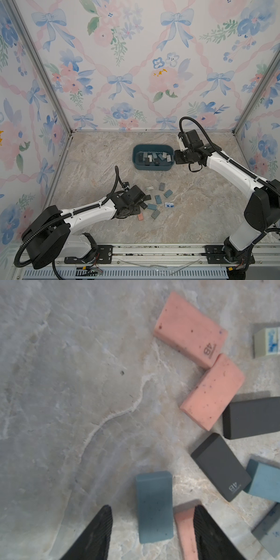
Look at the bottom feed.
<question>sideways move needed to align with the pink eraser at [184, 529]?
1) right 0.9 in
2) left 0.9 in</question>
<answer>1)</answer>
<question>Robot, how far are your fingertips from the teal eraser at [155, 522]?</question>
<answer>0.8 in</answer>
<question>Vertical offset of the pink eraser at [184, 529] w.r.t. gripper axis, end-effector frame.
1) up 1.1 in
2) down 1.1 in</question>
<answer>2)</answer>
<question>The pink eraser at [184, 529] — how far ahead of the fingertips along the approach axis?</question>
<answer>0.2 in</answer>
